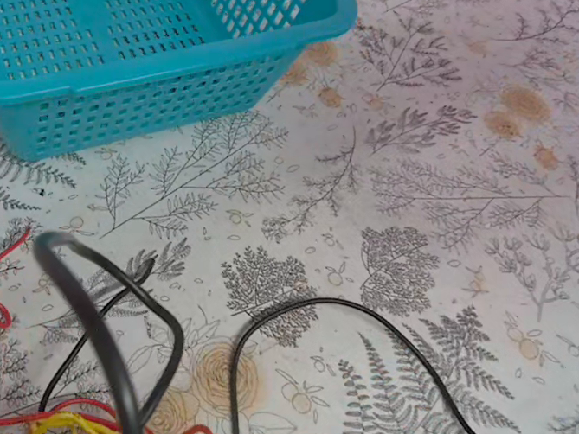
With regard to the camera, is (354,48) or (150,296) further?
(354,48)

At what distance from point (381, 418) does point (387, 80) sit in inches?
10.46

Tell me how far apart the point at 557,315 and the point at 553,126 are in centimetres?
17.3

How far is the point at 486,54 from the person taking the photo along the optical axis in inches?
22.82

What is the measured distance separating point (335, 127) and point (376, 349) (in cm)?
16.5

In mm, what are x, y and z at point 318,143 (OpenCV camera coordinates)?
(18, -54, 461)

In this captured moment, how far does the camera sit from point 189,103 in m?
0.389

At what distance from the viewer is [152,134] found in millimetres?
414

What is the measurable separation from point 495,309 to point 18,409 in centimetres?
30.3

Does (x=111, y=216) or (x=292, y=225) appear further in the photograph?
(x=292, y=225)

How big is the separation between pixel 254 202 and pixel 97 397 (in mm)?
161

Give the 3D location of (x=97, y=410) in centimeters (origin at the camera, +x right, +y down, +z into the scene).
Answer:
(-10.5, 9.7, 31.0)

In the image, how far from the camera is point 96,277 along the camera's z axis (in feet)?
1.133

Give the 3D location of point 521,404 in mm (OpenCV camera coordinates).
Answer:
(127, 99, 400)

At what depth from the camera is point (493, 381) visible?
40.1 cm

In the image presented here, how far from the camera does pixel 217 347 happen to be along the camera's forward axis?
0.351 meters

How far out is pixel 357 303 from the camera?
1.303ft

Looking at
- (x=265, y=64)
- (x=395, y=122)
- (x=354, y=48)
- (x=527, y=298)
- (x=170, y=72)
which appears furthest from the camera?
(x=354, y=48)

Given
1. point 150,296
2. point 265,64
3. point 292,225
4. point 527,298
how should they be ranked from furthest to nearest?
point 527,298, point 292,225, point 265,64, point 150,296

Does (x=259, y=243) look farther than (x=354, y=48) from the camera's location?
No

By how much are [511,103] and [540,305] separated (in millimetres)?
182

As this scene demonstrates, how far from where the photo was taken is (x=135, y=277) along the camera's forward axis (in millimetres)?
354

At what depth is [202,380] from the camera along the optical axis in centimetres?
33.8
